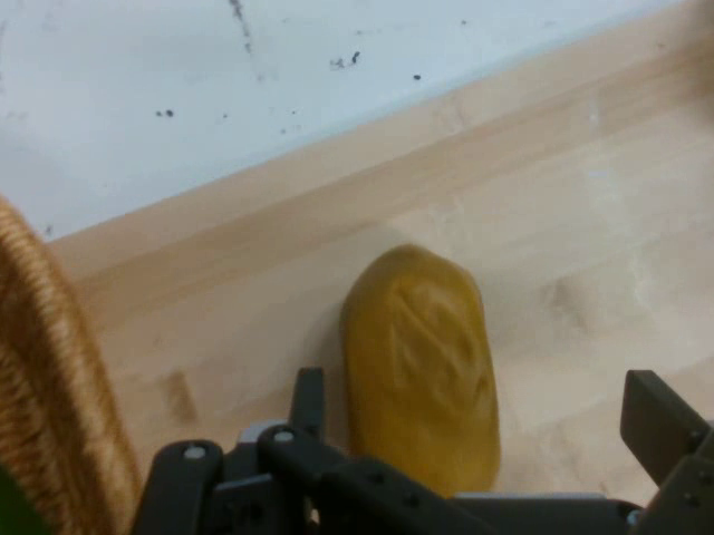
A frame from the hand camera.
(1) what depth is the wooden cutting board at x=580, y=201 at
Roughly is fine. Write numbers in words.
Solution: Eleven inches
(2) what depth is the surface at x=92, y=419 at
Roughly is fine. Write numbers in words.
Solution: Seven inches
(3) what depth is the wicker basket at x=50, y=380 at
Roughly is fine. Write numbers in words.
Solution: Seven inches
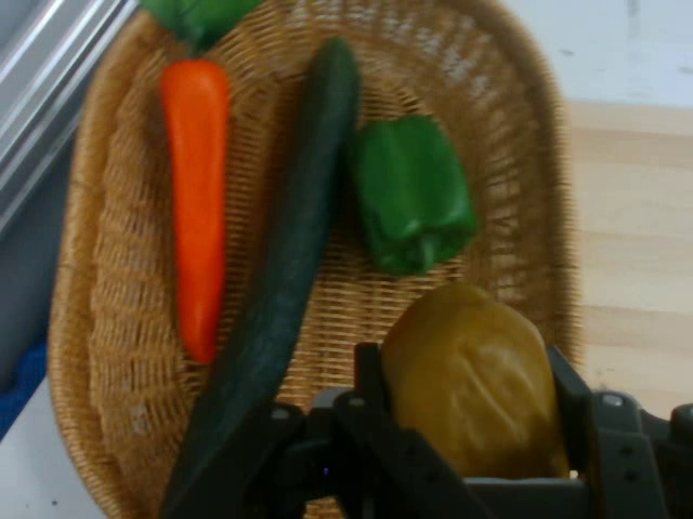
(4) what depth is the wicker basket at x=108, y=323 at
Roughly is fine. Write numbers in words.
Solution: Fourteen inches
(5) what depth is the surface at x=286, y=128 at
Roughly is fine. Write numbers in words.
Solution: Seventeen inches
(6) what depth is the surface at x=635, y=346 at
Roughly is fine. Write numbers in words.
Solution: Sixteen inches
